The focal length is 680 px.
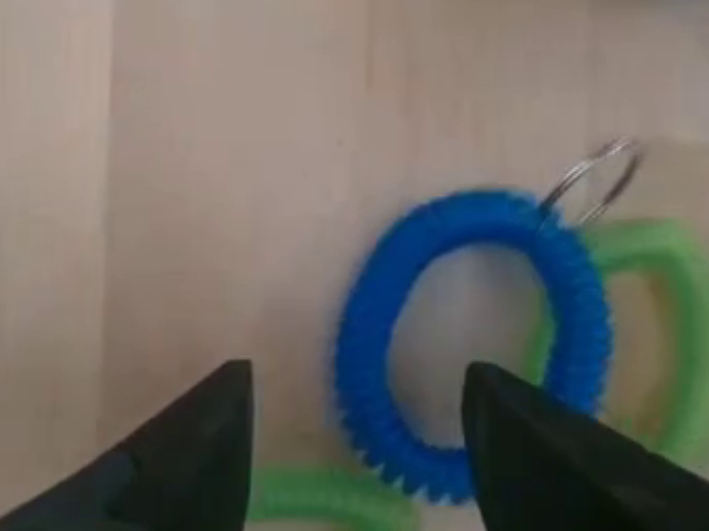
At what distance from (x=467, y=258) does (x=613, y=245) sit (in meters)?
0.03

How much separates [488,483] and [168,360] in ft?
0.19

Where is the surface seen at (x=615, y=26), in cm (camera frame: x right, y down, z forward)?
(5.3, -4.8, 14.5)

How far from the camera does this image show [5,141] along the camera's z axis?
4.41 inches

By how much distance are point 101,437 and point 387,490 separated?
5.4 cm

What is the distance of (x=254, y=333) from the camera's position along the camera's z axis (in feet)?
0.41

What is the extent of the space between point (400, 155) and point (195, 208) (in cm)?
4.0

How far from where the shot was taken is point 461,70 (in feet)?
0.45

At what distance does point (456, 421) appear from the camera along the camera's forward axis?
5.29 inches

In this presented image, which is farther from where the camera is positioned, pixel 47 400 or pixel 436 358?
pixel 436 358

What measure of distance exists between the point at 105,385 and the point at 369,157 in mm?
64

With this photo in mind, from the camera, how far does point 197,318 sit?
121 mm

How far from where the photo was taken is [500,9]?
0.14 metres

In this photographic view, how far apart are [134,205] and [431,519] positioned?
0.08 metres

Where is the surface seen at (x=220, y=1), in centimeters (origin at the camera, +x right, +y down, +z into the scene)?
(-2.4, -4.8, 12.4)

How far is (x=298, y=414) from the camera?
0.13 metres

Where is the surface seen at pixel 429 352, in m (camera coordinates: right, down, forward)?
(0.014, 0.017, 0.133)

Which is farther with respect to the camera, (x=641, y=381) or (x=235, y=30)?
(x=641, y=381)

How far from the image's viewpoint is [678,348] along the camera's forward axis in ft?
0.48

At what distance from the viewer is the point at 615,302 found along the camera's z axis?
5.66 inches

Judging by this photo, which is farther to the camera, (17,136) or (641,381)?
(641,381)
